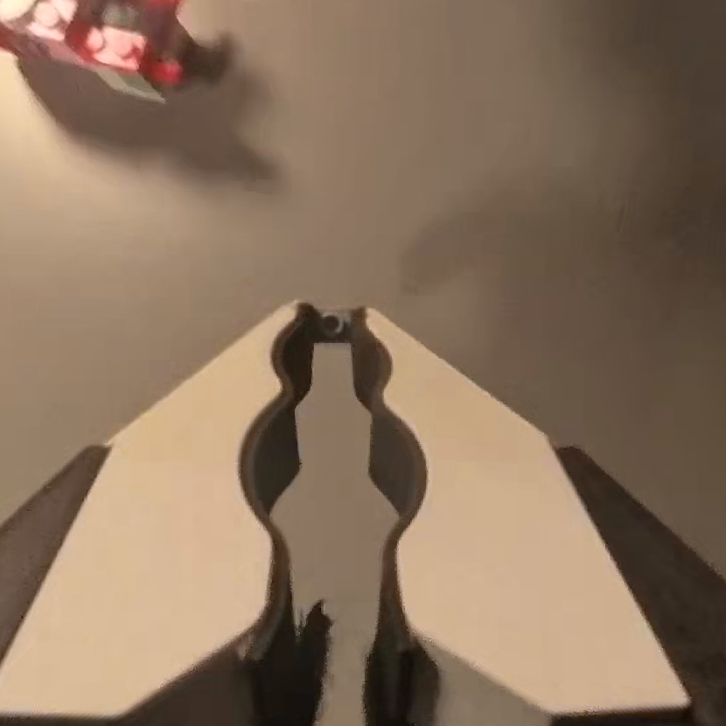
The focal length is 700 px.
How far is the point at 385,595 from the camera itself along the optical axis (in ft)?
0.256

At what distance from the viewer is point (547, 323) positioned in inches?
6.64

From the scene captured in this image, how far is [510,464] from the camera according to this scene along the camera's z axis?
93 millimetres

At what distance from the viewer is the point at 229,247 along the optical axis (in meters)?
0.186

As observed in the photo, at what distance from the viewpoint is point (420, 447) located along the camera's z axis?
97 millimetres

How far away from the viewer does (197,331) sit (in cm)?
18.5

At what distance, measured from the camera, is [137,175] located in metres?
0.193

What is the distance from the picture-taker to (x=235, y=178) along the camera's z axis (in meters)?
0.188
